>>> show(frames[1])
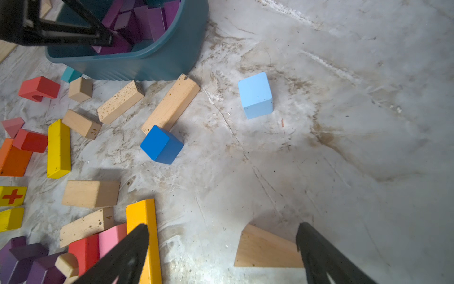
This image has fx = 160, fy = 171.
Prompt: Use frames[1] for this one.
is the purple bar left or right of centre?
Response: left

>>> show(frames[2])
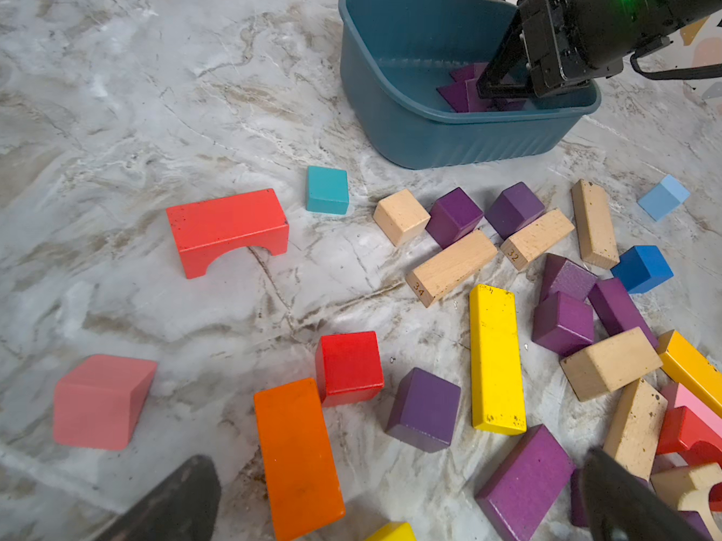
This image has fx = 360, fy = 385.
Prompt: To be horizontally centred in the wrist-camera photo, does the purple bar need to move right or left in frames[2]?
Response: left

